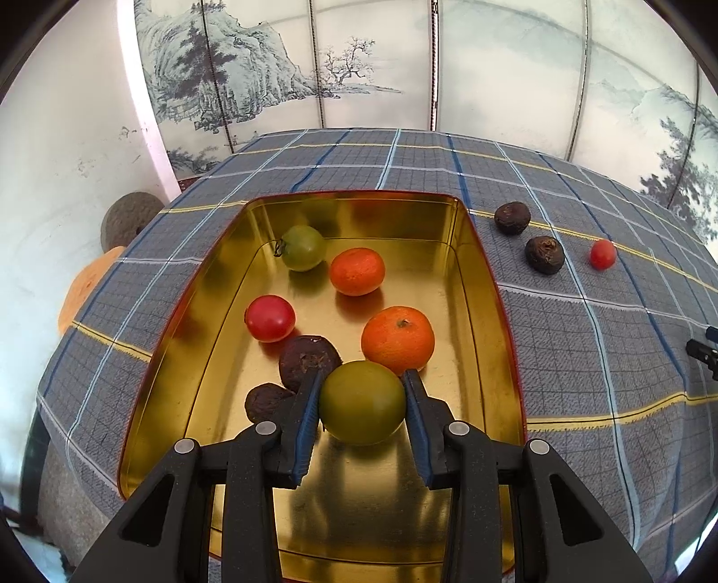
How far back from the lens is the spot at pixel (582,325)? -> 16.6 cm
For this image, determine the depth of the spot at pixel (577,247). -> 23.0 cm
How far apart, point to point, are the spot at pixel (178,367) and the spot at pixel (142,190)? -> 166.3 cm
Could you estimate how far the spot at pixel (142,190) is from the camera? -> 111.8 cm
